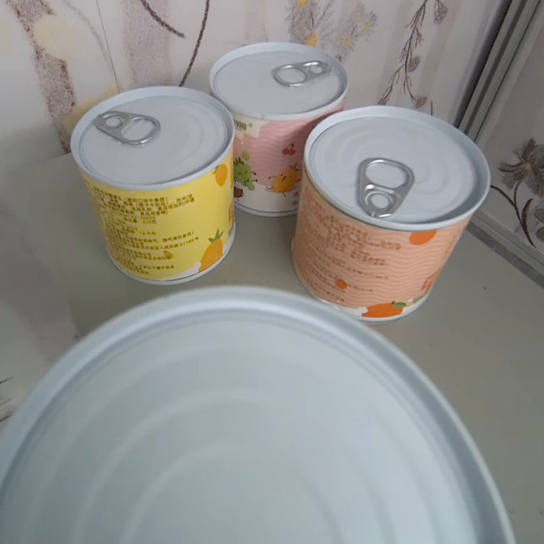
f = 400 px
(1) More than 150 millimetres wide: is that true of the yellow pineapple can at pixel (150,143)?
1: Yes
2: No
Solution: 2: No
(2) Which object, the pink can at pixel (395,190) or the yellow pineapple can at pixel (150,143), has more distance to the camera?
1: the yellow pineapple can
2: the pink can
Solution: 1: the yellow pineapple can
